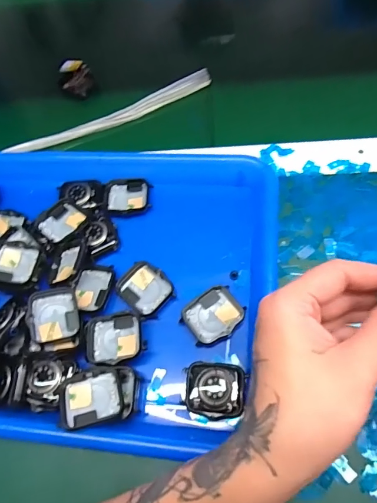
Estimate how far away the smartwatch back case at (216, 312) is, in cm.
30.6
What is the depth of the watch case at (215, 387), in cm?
28.2
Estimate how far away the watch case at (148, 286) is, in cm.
32.2
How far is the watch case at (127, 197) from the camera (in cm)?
36.5
